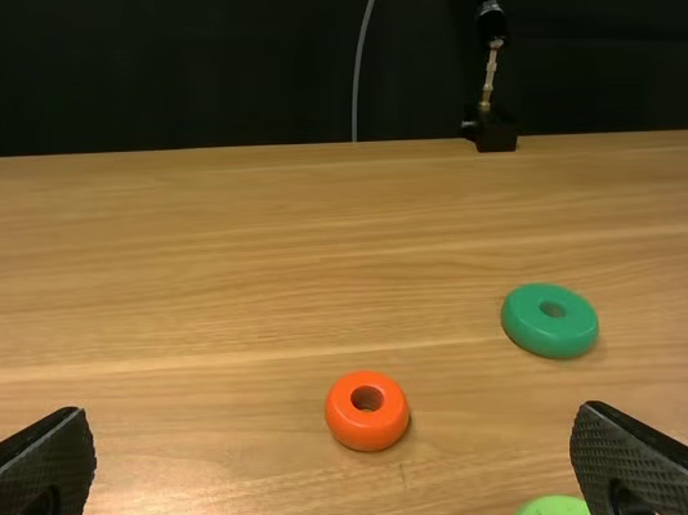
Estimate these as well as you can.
estimated depth of pixel <267, 461>: 24.9 centimetres.
further back: pixel <17, 5> or pixel <393, 417>: Pixel <17, 5>.
pixel <251, 362> camera depth: 30.5 centimetres.
pixel <285, 71> observed depth: 65.4 centimetres.
depth reading for pixel <428, 10>: 63.5 centimetres.
viewer distance to pixel <101, 438>: 25.6 centimetres.
